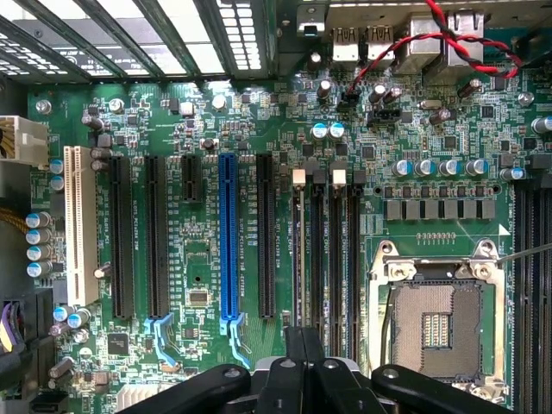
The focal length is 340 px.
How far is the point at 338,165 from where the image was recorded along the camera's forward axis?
0.607ft

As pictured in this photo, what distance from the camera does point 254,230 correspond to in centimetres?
19.2

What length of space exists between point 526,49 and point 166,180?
20.9cm

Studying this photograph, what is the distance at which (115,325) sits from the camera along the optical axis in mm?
195

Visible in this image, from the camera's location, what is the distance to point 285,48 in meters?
0.187

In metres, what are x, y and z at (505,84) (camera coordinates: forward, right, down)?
(0.187, 0.129, -0.070)

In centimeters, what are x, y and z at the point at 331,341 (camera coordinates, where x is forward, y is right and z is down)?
(19.2, 3.2, 7.4)

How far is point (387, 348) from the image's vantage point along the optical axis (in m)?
0.191

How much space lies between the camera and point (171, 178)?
19.3cm

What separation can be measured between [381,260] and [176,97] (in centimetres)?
14.8

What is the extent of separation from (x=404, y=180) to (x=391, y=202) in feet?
0.052

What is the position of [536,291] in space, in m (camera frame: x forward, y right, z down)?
(0.190, 0.148, 0.045)

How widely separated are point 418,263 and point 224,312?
0.111m

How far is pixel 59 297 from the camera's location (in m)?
0.193

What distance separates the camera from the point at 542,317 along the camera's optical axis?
7.45 inches

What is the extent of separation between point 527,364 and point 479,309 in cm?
4.2

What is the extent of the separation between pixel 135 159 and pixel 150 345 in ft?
0.353

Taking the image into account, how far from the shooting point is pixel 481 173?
0.609ft
